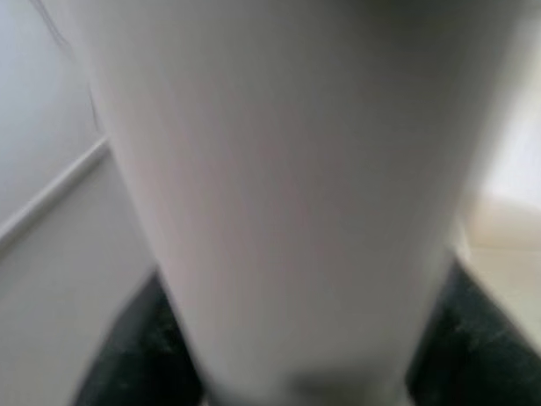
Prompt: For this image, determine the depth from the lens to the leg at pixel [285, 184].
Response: approximately 48 millimeters

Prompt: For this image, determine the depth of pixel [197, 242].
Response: approximately 70 millimeters

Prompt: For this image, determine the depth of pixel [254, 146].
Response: approximately 53 millimeters

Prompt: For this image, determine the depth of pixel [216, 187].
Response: approximately 63 millimeters

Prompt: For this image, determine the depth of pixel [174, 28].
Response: approximately 45 millimeters

